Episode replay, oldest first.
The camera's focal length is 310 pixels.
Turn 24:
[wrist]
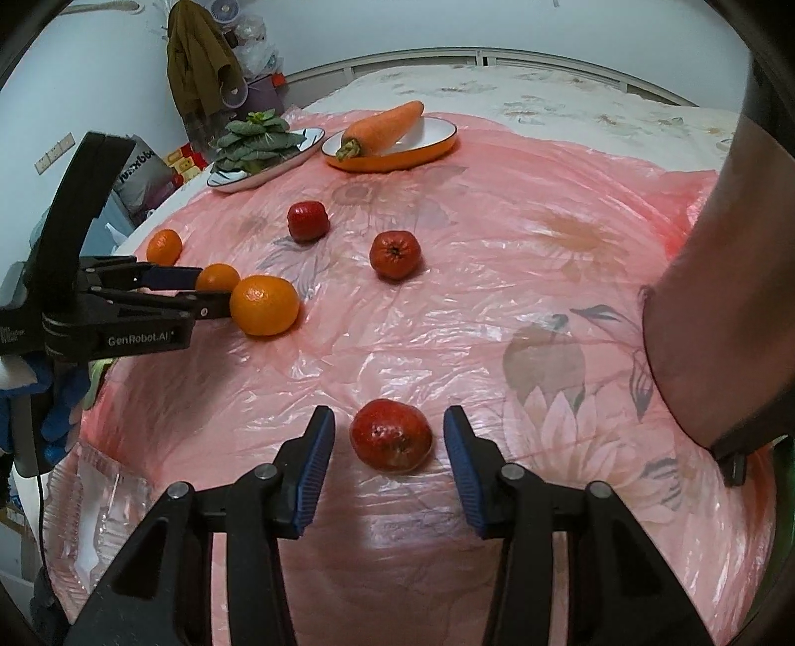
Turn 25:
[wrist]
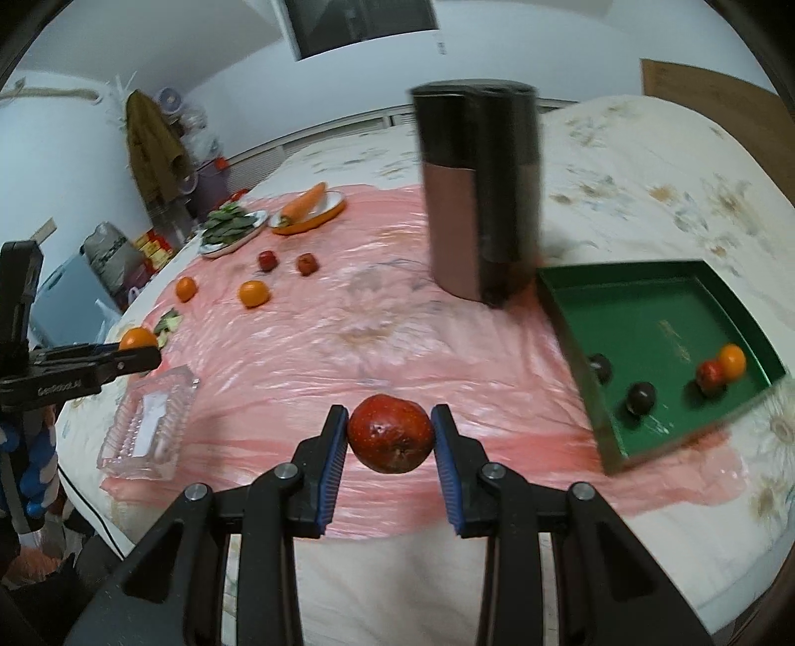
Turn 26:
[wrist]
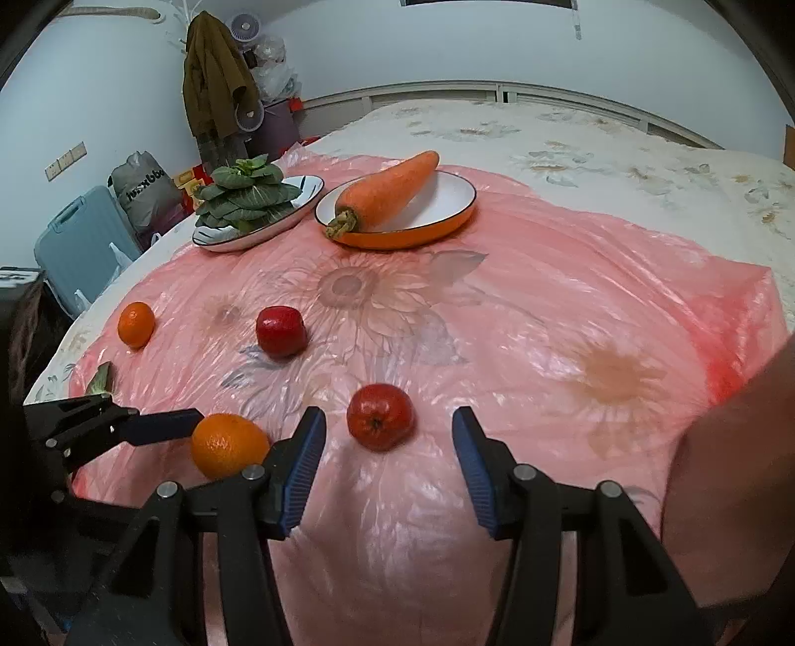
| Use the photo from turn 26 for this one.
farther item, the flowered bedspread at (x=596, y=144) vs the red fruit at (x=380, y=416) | The flowered bedspread. |
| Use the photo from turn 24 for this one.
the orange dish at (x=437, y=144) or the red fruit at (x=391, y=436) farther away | The orange dish. |
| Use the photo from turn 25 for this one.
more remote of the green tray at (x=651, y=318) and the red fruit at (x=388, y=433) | The green tray. |
